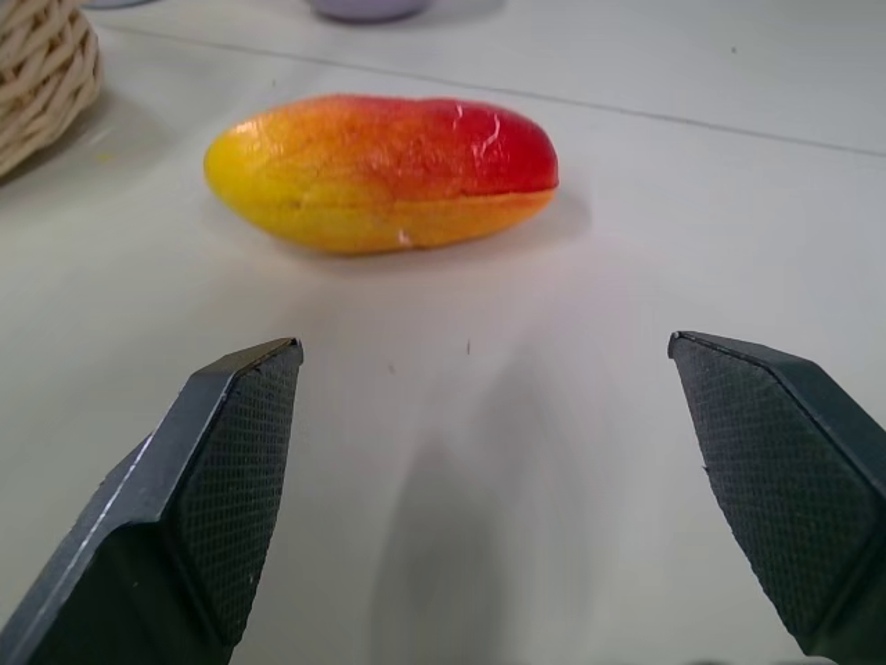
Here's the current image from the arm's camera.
The z-distance from the camera to the mango is 0.167 meters.
From one end to the other, the mango is roughly 0.117 meters.
The width of the mango is 0.049 meters.
